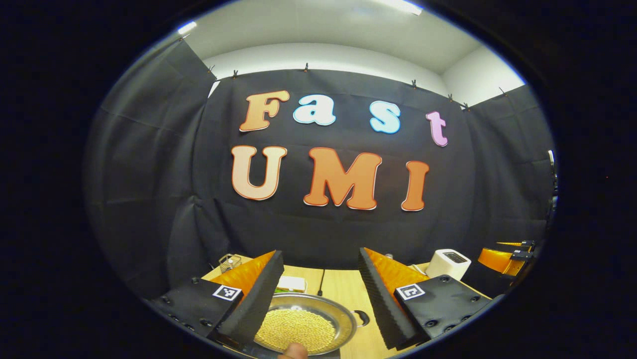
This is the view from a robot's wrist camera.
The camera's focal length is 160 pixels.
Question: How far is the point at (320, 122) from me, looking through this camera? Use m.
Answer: The depth is 0.784 m.

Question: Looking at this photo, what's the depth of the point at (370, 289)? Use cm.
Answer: It's roughly 8.9 cm from the lens.

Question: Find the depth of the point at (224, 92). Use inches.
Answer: Close to 30.4 in.

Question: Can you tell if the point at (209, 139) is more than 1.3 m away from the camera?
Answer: No

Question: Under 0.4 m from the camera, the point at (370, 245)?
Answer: No

